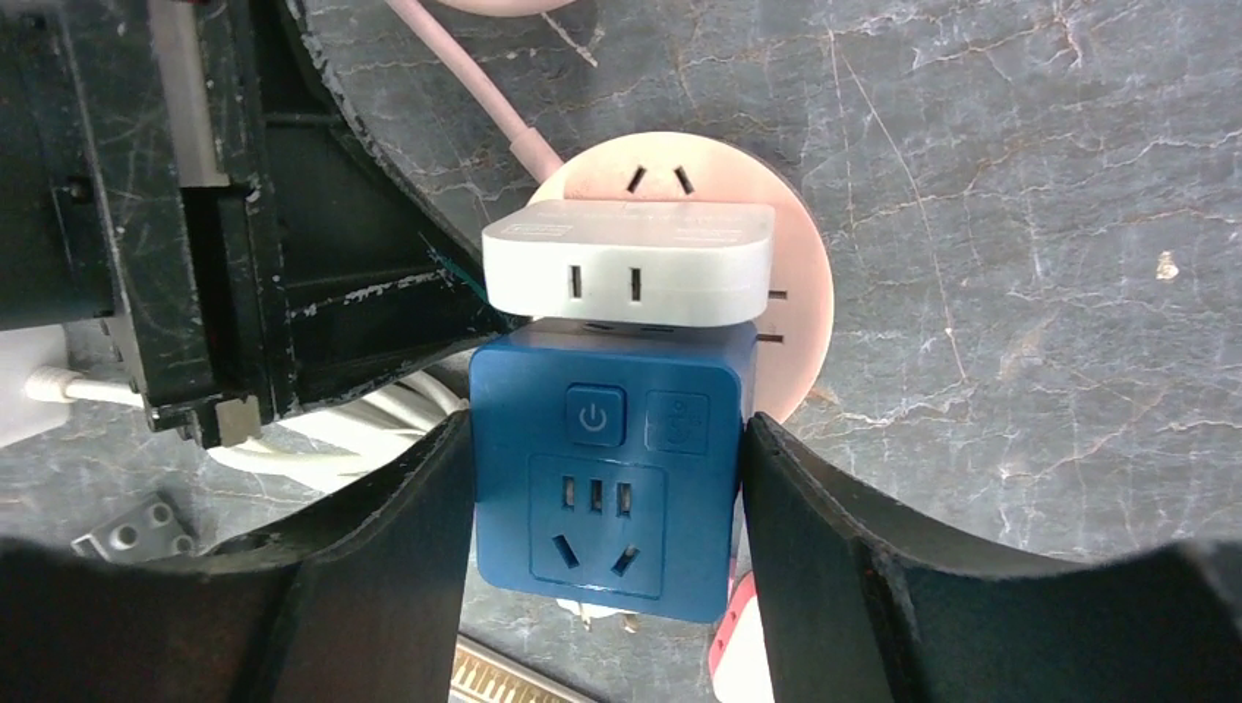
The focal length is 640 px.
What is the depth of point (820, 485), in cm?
9.9
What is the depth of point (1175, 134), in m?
0.199
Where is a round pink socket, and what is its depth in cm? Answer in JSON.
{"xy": [665, 167], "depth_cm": 17.7}
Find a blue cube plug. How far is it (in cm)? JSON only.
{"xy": [610, 403], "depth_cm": 12.7}
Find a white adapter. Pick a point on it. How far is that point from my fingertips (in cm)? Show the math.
Where the fingertips would meet: at (611, 425), depth ~ 15.0 cm
White adapter: at (588, 259), depth ~ 12.8 cm
Ahead = object depth - fingertip depth = 12.8 - 15.0 = -2.2 cm
Right of the fingertips ~ -0.4 cm
Down from the fingertips ~ -3.6 cm
Total distance = sqrt(ahead**2 + right**2 + down**2) = sqrt((-2.2)**2 + (-0.4)**2 + (-3.6)**2) = 4.2 cm
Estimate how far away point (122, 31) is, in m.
0.092
